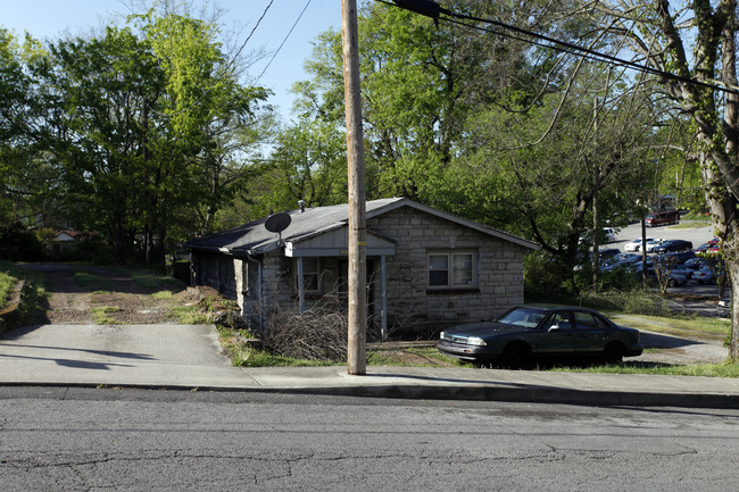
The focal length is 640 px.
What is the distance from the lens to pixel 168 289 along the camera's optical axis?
819 inches

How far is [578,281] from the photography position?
3011 cm

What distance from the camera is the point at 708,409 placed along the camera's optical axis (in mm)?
10234

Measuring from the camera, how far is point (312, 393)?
8883 mm

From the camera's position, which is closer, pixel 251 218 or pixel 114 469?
pixel 114 469

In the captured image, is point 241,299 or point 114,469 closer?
point 114,469

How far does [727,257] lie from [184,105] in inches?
1000

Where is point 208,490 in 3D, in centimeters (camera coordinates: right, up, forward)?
(-129, -196, 511)

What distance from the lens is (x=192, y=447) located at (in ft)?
19.9

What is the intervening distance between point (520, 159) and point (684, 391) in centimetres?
1840

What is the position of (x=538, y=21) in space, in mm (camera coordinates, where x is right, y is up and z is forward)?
(3397, 4529, 12789)

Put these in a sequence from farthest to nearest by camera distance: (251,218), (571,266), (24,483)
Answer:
(251,218), (571,266), (24,483)

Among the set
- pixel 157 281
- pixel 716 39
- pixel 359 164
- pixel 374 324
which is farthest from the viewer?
pixel 157 281

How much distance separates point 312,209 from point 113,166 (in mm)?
14862

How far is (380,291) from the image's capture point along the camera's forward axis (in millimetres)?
18672

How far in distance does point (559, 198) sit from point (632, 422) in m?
19.9

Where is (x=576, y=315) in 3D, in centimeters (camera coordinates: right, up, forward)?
(466, -156, 1429)

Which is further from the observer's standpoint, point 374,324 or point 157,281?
point 157,281

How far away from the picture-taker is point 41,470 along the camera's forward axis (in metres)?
5.21

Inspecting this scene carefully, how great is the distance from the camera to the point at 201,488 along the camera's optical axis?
5141mm

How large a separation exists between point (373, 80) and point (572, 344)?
1000 inches

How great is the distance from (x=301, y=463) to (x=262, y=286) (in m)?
11.9

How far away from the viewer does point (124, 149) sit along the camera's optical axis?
1364 inches
